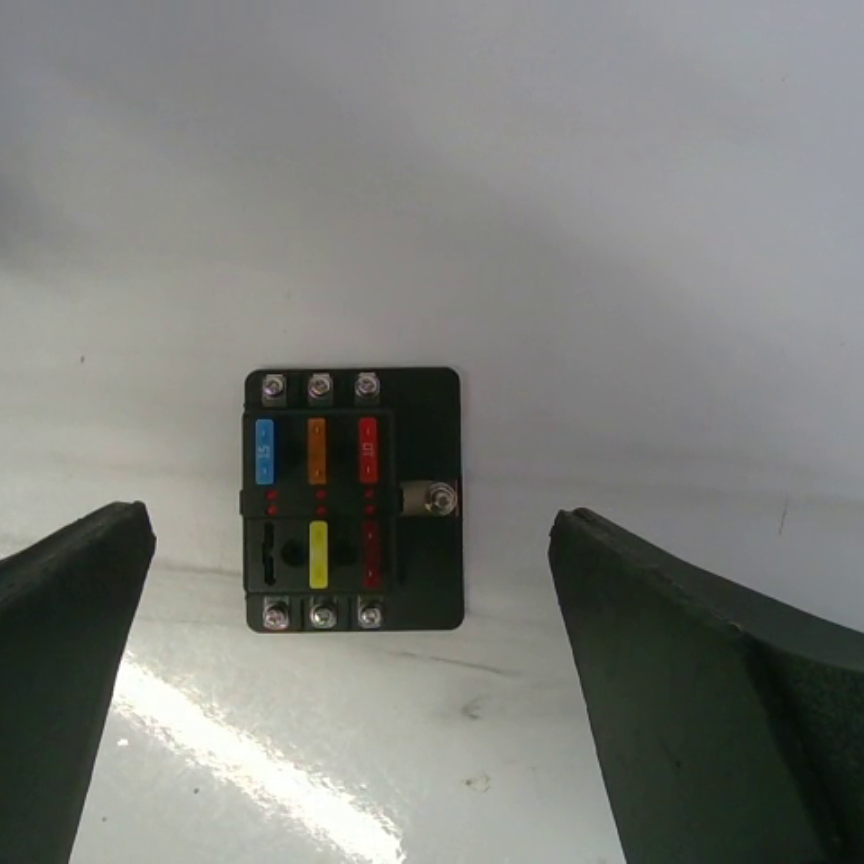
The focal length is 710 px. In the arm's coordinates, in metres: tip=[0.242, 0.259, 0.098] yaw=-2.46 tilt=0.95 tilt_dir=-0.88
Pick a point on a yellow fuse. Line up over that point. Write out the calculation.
Yellow fuse: at (319, 575)
Going straight down, the gripper lands at: (347, 511)
Gap right in the picture ≈ -0.007 m
Gap up in the picture ≈ -0.017 m
Picture right, in the arm's axes = (cos(yaw), sin(yaw)) = (cos(-2.46), sin(-2.46)) = (-0.777, -0.630)
Picture up, in the arm's axes = (-sin(yaw), cos(yaw)) = (0.630, -0.777)
Move = gap right × picture right + gap up × picture up = -0.007 × (-0.777, -0.630) + (-0.017) × (0.630, -0.777) = (-0.005, 0.018) m
Target = tip + move = (0.242, 0.259) + (-0.005, 0.018) = (0.237, 0.277) m
Length of the move = √((-0.005)² + 0.018²) = 0.019 m
Lined up before moving (within 0.02 m)? 0.019 < 0.02, so yes
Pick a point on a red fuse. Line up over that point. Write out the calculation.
Red fuse: at (368, 427)
Going straight down, the gripper lands at: (347, 511)
Gap right in the picture ≈ 0.007 m
Gap up in the picture ≈ 0.024 m
Picture right, in the arm's axes = (cos(yaw), sin(yaw)) = (cos(-2.46), sin(-2.46)) = (-0.777, -0.630)
Picture up, in the arm's axes = (-sin(yaw), cos(yaw)) = (0.630, -0.777)
Move = gap right × picture right + gap up × picture up = 0.007 × (-0.777, -0.630) + 0.024 × (0.630, -0.777) = (0.010, -0.023) m
Target = tip + move = (0.242, 0.259) + (0.010, -0.023) = (0.252, 0.236) m
Length of the move = √(0.010² + (-0.023)²) = 0.025 m
Lined up before moving (within 0.02 m)? 0.025 ≥ 0.02, so no
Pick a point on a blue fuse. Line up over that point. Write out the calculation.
Blue fuse: at (263, 427)
Going straight down, the gripper lands at: (347, 511)
Gap right in the picture ≈ -0.024 m
Gap up in the picture ≈ 0.025 m
Picture right, in the arm's axes = (cos(yaw), sin(yaw)) = (cos(-2.46), sin(-2.46)) = (-0.777, -0.630)
Picture up, in the arm's axes = (-sin(yaw), cos(yaw)) = (0.630, -0.777)
Move = gap right × picture right + gap up × picture up = -0.024 × (-0.777, -0.630) + 0.025 × (0.630, -0.777) = (0.034, -0.004) m
Target = tip + move = (0.242, 0.259) + (0.034, -0.004) = (0.276, 0.255) m
Length of the move = √(0.034² + (-0.004)²) = 0.034 m
Lined up before moving (within 0.02 m)? 0.034 ≥ 0.02, so no
